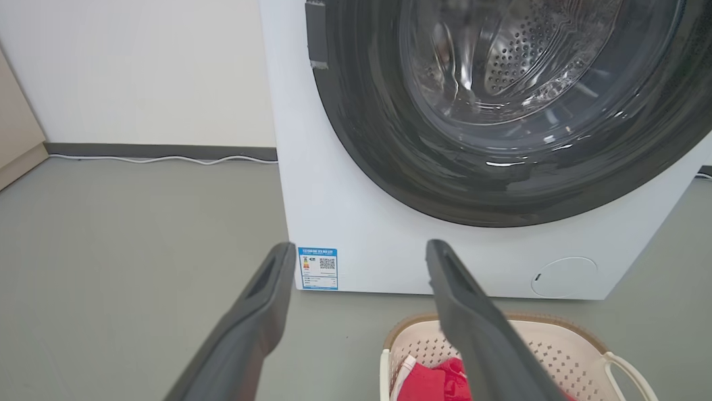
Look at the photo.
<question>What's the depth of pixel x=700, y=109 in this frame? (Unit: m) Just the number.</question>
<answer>0.357</answer>
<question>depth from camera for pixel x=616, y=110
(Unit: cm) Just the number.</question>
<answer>40.2</answer>
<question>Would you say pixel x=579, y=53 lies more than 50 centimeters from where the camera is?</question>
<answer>No.</answer>
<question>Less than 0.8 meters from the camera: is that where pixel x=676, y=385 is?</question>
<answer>Yes.</answer>
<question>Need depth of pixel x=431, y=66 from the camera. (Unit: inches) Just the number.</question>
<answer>16.2</answer>
